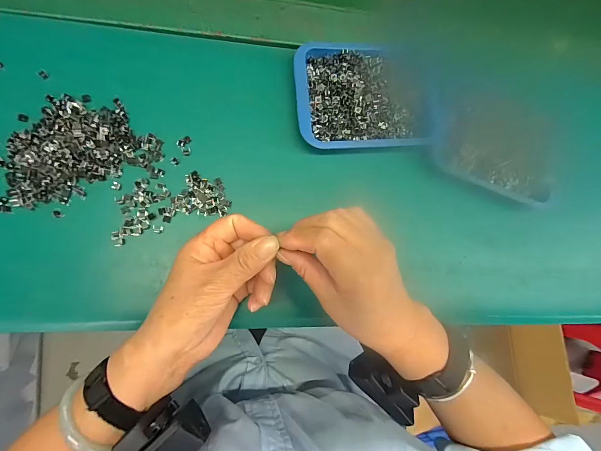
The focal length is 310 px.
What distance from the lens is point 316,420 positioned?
272 mm

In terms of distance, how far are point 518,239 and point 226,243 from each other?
0.34 m

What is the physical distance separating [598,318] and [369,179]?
0.31 m

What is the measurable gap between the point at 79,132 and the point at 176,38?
0.451 feet

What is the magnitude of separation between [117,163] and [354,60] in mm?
266

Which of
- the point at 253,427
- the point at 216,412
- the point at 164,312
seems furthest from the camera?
the point at 216,412

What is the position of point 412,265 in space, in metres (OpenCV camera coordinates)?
(0.125, 0.045, 0.347)

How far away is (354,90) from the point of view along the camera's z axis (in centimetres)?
32.6

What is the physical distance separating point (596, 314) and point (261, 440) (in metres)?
0.41

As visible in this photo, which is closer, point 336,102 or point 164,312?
point 164,312

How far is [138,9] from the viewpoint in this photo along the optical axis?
0.32m

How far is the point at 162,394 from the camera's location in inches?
9.14

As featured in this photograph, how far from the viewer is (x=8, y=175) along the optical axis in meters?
0.28

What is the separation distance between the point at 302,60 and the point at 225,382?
14.56 inches

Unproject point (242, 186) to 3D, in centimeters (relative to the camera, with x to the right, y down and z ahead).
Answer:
(-6.6, -4.5, 35.2)

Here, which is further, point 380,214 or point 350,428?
point 380,214

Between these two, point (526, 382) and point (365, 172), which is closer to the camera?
point (365, 172)

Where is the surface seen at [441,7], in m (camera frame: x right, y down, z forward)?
(0.379, -0.585, 0.831)

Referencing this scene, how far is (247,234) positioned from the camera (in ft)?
0.79

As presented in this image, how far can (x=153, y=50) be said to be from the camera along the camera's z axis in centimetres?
31.6

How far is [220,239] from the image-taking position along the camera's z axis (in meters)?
0.24

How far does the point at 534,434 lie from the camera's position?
0.838 ft

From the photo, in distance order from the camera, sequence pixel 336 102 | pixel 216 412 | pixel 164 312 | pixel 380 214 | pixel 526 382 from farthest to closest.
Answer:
pixel 526 382
pixel 380 214
pixel 336 102
pixel 216 412
pixel 164 312
